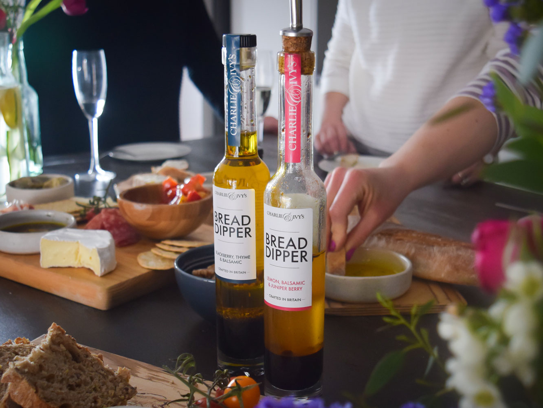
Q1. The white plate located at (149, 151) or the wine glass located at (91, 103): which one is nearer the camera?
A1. The wine glass.

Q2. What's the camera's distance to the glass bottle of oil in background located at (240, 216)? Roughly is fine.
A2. 0.75 meters or so.

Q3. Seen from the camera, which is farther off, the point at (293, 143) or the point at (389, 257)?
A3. It's the point at (389, 257).

